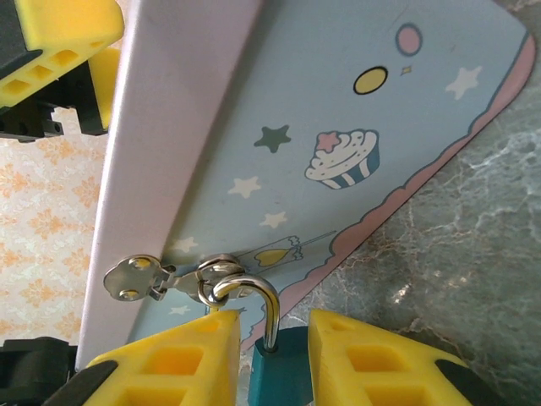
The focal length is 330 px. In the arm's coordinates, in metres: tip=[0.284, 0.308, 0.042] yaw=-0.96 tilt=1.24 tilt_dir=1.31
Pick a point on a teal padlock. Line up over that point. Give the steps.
Teal padlock: pixel (280, 376)
Where the gripper would land: (275, 324)
Error right in the image ≈ -0.010 m
Error up in the image ≈ -0.015 m
Image right, in the arm's axes = (cos(yaw), sin(yaw)) = (cos(-0.96), sin(-0.96)) = (0.574, -0.819)
Image up, in the arm's axes = (-sin(yaw), cos(yaw)) = (0.819, 0.574)
Move = error right × image right + error up × image up = -0.010 × (0.574, -0.819) + (-0.015) × (0.819, 0.574) = (-0.018, 0.000) m
Target = tip + move = (0.284, 0.308) + (-0.018, 0.000) = (0.266, 0.308) m
Length of the move = √((-0.018)² + 0.000²) = 0.018 m
Already lined up (within 0.02 m)? 0.018 < 0.02, so yes
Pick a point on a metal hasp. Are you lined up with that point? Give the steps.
Metal hasp: pixel (140, 279)
Where the gripper would land: (275, 324)
Error right in the image ≈ -0.005 m
Error up in the image ≈ 0.011 m
Image right, in the arm's axes = (cos(yaw), sin(yaw)) = (cos(-0.96), sin(-0.96)) = (0.574, -0.819)
Image up, in the arm's axes = (-sin(yaw), cos(yaw)) = (0.819, 0.574)
Move = error right × image right + error up × image up = -0.005 × (0.574, -0.819) + 0.011 × (0.819, 0.574) = (0.006, 0.010) m
Target = tip + move = (0.284, 0.308) + (0.006, 0.010) = (0.290, 0.318) m
Length of the move = √(0.006² + 0.010²) = 0.012 m
Lined up (within 0.02 m)? 0.012 < 0.02, so yes
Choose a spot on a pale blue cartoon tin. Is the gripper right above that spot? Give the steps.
Pale blue cartoon tin: pixel (339, 101)
Where the gripper would land: (275, 324)
Error right in the image ≈ 0.050 m
Error up in the image ≈ 0.038 m
Image right, in the arm's axes = (cos(yaw), sin(yaw)) = (cos(-0.96), sin(-0.96)) = (0.574, -0.819)
Image up, in the arm's axes = (-sin(yaw), cos(yaw)) = (0.819, 0.574)
Move = error right × image right + error up × image up = 0.050 × (0.574, -0.819) + 0.038 × (0.819, 0.574) = (0.060, -0.019) m
Target = tip + move = (0.284, 0.308) + (0.060, -0.019) = (0.344, 0.289) m
Length of the move = √(0.060² + (-0.019)²) = 0.063 m
Lined up (within 0.02 m)? 0.063 ≥ 0.02, so no
